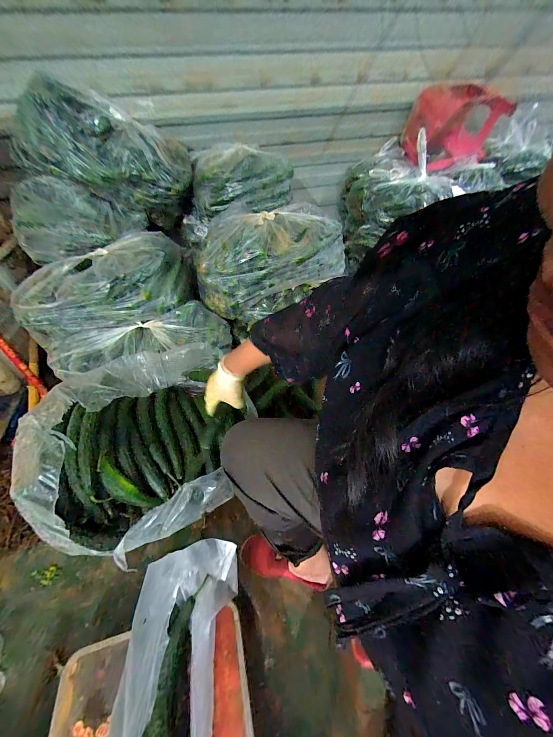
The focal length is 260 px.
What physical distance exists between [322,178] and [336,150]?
146mm

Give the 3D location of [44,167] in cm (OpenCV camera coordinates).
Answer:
(-67.1, -58.3, 75.6)

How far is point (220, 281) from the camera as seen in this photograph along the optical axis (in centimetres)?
78.4

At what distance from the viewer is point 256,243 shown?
2.503 feet

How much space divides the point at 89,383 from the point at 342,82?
1.777 m

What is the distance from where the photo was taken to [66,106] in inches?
26.93

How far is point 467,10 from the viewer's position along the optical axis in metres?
1.395

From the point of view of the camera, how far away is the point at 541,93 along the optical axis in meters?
1.341

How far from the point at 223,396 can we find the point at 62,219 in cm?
74.8

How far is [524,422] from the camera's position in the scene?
141mm

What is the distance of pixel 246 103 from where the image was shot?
46.24 inches

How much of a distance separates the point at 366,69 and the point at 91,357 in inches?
72.32

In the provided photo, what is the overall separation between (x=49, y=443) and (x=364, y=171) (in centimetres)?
169.2

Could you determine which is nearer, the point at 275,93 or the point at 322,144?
the point at 275,93

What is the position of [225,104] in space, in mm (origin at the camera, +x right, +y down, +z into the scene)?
(-221, -1147, 1136)

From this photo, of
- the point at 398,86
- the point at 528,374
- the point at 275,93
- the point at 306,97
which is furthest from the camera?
the point at 398,86

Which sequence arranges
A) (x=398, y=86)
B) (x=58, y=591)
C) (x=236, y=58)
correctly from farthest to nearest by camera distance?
(x=398, y=86) → (x=236, y=58) → (x=58, y=591)

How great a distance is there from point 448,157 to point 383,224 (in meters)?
0.804

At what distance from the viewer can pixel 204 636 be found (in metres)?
0.434

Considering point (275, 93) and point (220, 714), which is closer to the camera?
point (220, 714)

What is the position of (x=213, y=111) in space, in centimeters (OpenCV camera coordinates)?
(-27.2, -110.3, 112.1)

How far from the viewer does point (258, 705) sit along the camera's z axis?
49.6 centimetres

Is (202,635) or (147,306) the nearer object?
(202,635)
